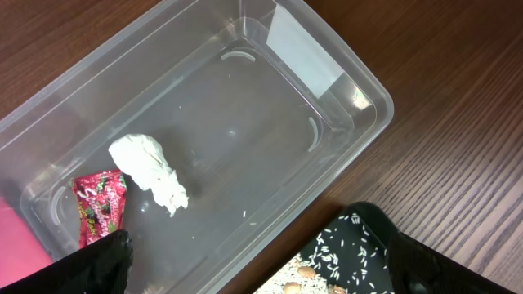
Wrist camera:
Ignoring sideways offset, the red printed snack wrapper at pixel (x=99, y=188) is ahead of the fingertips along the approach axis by 0.149 m.
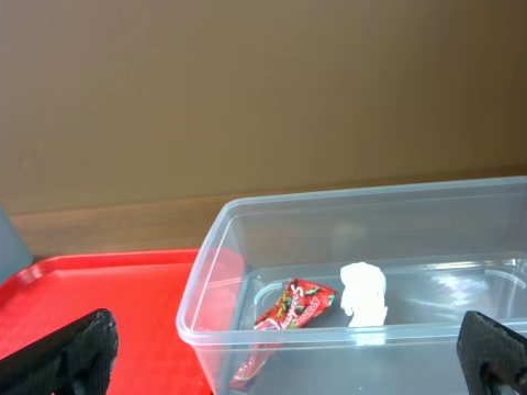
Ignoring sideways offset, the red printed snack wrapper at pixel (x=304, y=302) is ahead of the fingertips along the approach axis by 0.202 m.
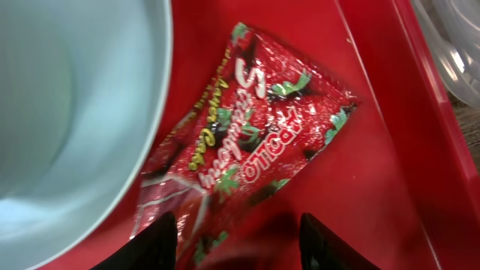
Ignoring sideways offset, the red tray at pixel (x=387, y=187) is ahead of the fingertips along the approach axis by 0.008 m.
